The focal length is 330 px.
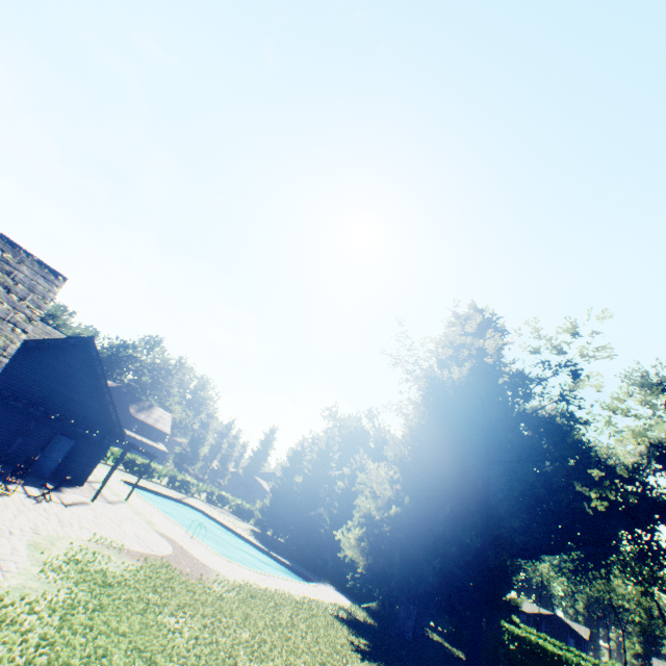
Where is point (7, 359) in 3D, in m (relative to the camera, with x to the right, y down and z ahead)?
(-4.07, 0.33, 4.16)

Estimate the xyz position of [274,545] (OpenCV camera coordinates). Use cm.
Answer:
(-576, 2085, 3262)

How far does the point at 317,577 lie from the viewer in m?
27.3

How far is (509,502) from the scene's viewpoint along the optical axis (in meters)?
21.1

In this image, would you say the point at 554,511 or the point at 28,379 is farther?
the point at 554,511

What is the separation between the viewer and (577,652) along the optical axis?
2279 inches

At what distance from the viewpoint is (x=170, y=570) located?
1313cm

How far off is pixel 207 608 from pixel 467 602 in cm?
1677

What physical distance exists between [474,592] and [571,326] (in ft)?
49.9

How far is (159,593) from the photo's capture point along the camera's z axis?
10.7 m

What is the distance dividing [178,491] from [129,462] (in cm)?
736

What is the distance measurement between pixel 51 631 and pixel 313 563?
3240 cm

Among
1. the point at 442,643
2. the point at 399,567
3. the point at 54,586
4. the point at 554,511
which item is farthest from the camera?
the point at 554,511

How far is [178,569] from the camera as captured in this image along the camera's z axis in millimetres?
13766

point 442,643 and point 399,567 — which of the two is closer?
point 399,567

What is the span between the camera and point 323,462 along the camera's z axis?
4153 centimetres

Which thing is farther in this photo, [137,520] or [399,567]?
[399,567]

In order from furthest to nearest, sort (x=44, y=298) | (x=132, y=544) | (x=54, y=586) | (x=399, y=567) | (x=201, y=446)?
(x=201, y=446) → (x=399, y=567) → (x=132, y=544) → (x=54, y=586) → (x=44, y=298)

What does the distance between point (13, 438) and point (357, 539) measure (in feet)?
69.3

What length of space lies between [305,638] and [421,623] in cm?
1441

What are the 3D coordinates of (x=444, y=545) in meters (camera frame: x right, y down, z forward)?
(6.41, 12.19, 19.08)

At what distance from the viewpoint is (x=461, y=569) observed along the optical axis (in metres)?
18.8

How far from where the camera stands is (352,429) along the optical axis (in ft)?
203
